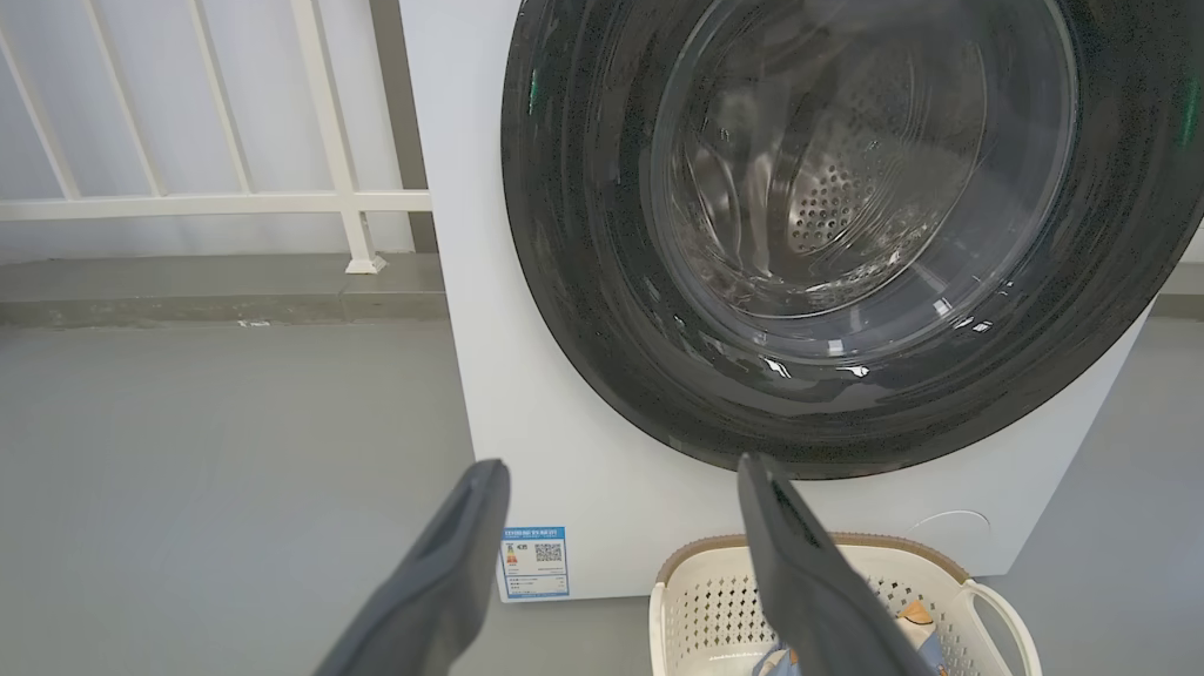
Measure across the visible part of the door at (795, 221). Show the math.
True size ≈ 47.0 cm
Edges: (509, 221), (1199, 221)
Size in pixels = 1199 - 509 = 690 px
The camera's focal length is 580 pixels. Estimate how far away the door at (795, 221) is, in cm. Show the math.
Depth = focal length * true size / size in pixels = 580 * 47.0 / 690 = 39.5 cm
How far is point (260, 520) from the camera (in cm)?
71.9
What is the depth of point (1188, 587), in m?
0.663
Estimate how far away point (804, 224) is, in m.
0.463
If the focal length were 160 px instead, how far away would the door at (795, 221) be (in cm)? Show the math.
Depth = focal length * true size / size in pixels = 160 * 47.0 / 690 = 10.9 cm
